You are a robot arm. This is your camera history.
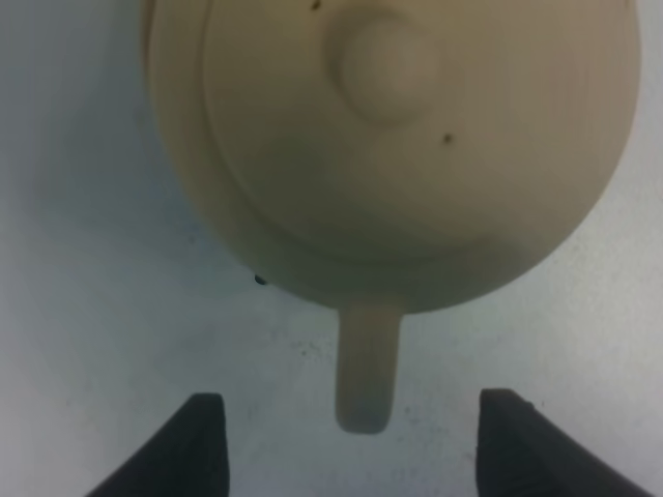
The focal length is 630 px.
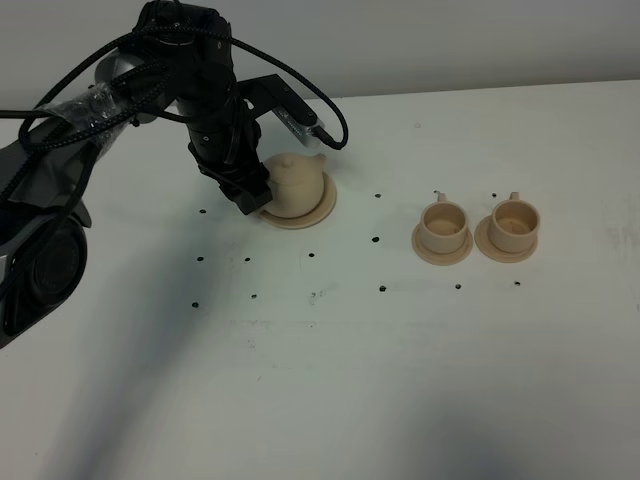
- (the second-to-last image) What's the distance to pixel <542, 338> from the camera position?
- 0.207 metres
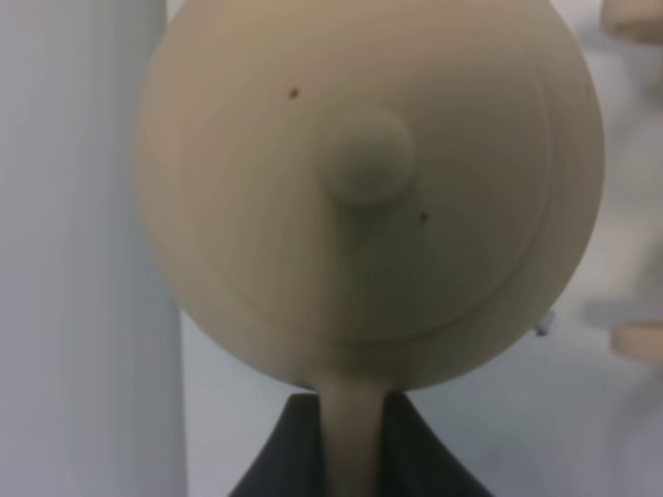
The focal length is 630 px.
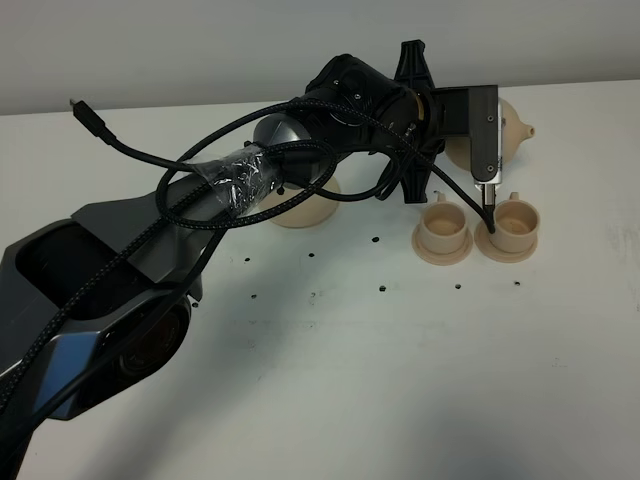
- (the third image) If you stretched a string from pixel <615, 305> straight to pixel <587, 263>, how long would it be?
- 0.021 metres
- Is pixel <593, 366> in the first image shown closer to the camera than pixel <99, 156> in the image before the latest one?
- yes
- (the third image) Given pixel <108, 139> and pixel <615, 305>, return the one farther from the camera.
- pixel <108, 139>
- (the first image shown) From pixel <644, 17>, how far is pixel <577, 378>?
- 0.114 metres
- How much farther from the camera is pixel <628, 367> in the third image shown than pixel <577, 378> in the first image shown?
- 0.055 metres
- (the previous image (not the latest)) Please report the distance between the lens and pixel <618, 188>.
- 0.269 metres
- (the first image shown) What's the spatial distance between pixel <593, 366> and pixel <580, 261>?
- 0.037 metres
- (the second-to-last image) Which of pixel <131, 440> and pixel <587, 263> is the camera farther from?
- pixel <131, 440>
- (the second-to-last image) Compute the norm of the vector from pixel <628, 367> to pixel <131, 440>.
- 0.257 metres
